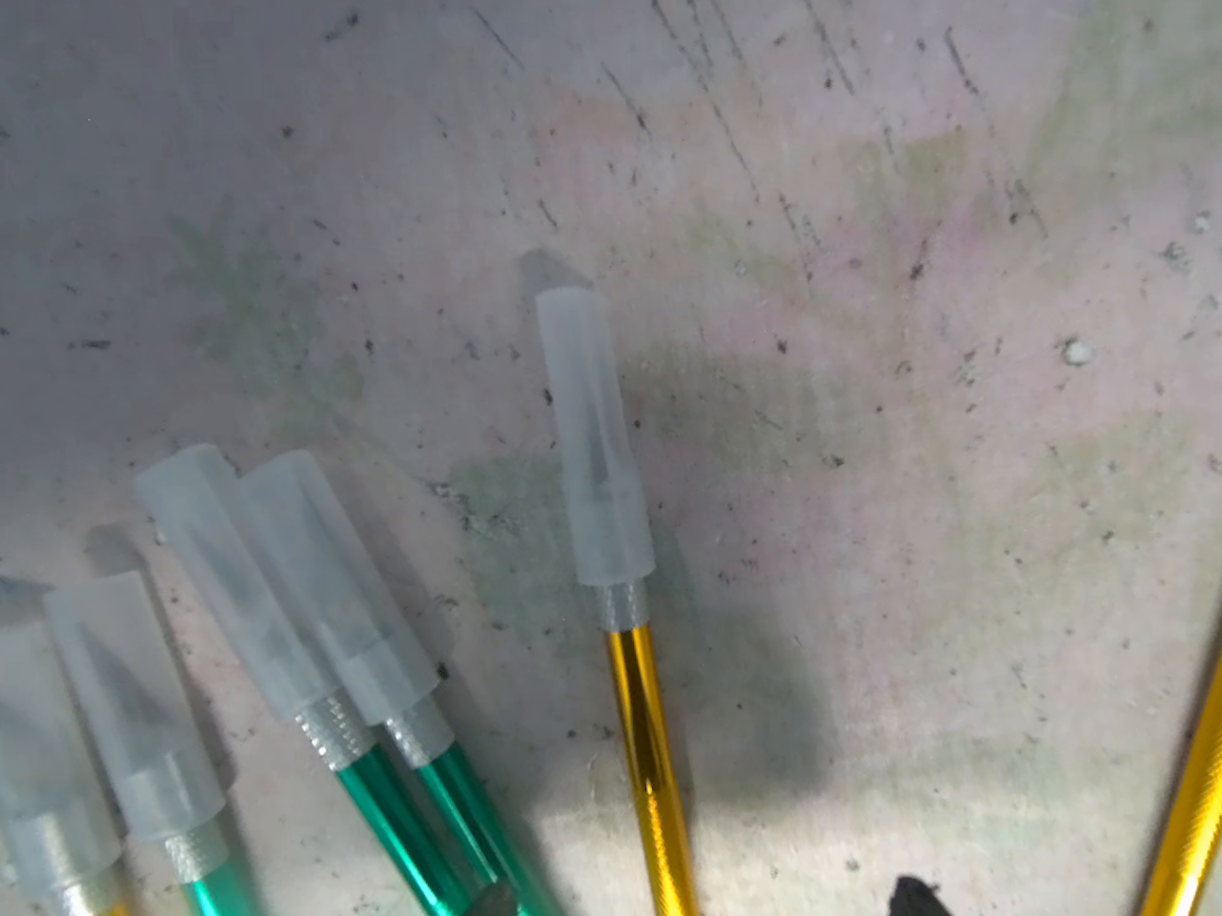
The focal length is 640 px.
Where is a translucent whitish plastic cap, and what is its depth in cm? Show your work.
Position in the image: (102, 617)
Opposite edges: (89, 582), (182, 832)
Size in pixels = sqrt((182 - 89)^2 + (832 - 582)^2) = 267 px
Real size ≈ 4.0 cm
Distance from the camera = focal length * real size / size in pixels = 640 * 4.0 / 267 = 9.6 cm
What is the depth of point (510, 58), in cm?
9.0
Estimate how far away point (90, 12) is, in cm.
8.7
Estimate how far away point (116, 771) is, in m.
0.101
